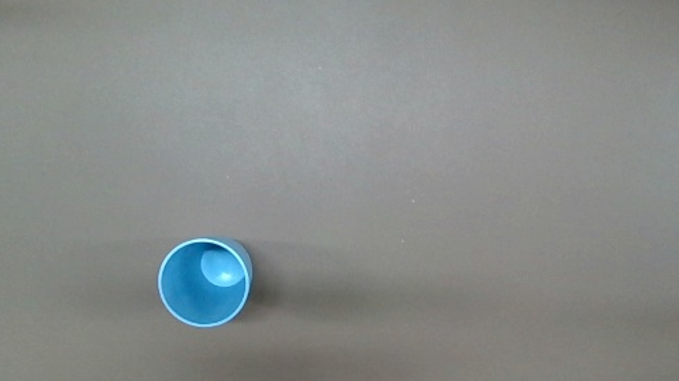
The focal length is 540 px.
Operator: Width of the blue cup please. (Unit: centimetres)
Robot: 9.2
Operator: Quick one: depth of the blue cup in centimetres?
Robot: 55.6
